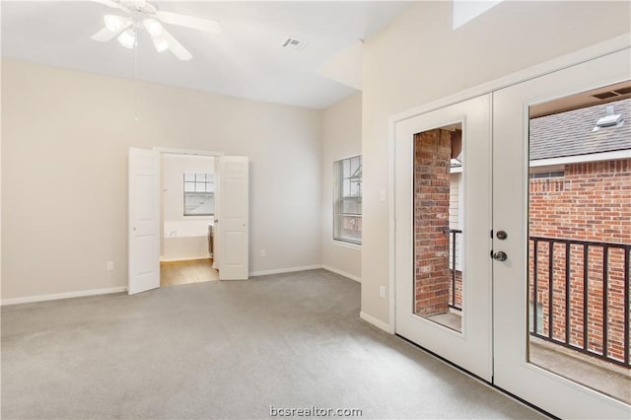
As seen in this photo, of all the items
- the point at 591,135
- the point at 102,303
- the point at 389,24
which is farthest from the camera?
the point at 102,303

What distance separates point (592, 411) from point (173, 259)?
7098 mm

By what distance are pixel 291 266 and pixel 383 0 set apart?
4363 millimetres

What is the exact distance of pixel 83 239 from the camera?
4.20 m

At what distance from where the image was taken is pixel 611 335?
188 cm

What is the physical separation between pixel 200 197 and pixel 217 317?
204 inches

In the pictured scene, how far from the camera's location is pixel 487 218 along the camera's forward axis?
2074 mm

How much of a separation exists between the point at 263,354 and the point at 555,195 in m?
2.42

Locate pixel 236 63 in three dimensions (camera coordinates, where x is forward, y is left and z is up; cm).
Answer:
(394, 105, 193)

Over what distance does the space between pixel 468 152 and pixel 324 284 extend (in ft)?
10.3

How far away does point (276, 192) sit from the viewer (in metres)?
5.59

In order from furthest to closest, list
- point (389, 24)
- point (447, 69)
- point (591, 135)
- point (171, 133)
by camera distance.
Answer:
1. point (171, 133)
2. point (389, 24)
3. point (447, 69)
4. point (591, 135)

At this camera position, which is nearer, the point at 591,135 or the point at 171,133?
the point at 591,135

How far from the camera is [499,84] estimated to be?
77.7 inches

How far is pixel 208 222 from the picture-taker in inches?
310

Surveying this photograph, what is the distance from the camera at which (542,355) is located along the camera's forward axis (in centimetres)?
188

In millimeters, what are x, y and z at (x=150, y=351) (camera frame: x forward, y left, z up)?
(2574, 1420, -1217)

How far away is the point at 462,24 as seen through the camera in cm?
224

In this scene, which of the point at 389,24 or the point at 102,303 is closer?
the point at 389,24

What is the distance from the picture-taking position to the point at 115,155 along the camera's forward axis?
4367 millimetres

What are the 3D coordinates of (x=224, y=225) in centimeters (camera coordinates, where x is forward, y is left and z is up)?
(505, 154, -26)

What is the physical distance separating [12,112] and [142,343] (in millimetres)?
3528

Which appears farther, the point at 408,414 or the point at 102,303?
the point at 102,303
